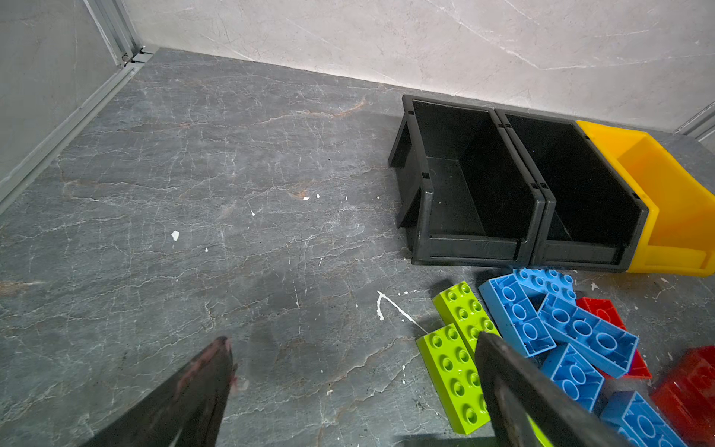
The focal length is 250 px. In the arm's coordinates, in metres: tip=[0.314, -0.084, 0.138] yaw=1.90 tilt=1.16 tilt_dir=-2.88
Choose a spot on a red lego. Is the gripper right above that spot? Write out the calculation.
Red lego: pixel (599, 306)
Going straight down, the gripper lands at: (330, 397)
Error right in the picture ≈ 0.275 m
Error up in the picture ≈ 0.072 m
Picture right, in the arm's axes = (cos(yaw), sin(yaw)) = (cos(1.90), sin(1.90)) = (-0.323, 0.946)
Picture up, in the arm's axes = (-sin(yaw), cos(yaw)) = (-0.946, -0.323)
Move = error right × picture right + error up × picture up = 0.275 × (-0.323, 0.946) + 0.072 × (-0.946, -0.323) = (-0.157, 0.237) m
New position = tip + move = (0.314, -0.084) + (-0.157, 0.237) = (0.157, 0.153) m
Length of the move = √((-0.157)² + 0.237²) = 0.284 m
Lined up (within 0.02 m)? 0.284 ≥ 0.02, so no
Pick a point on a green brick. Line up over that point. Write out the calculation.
Green brick: pixel (463, 312)
Going straight down, the gripper lands at: (330, 397)
Error right in the picture ≈ 0.116 m
Error up in the picture ≈ 0.058 m
Picture right, in the arm's axes = (cos(yaw), sin(yaw)) = (cos(1.90), sin(1.90)) = (-0.323, 0.946)
Picture up, in the arm's axes = (-sin(yaw), cos(yaw)) = (-0.946, -0.323)
Move = error right × picture right + error up × picture up = 0.116 × (-0.323, 0.946) + 0.058 × (-0.946, -0.323) = (-0.092, 0.091) m
New position = tip + move = (0.314, -0.084) + (-0.092, 0.091) = (0.222, 0.007) m
Length of the move = √((-0.092)² + 0.091²) = 0.129 m
Already lined up (within 0.02 m)? 0.129 ≥ 0.02, so no
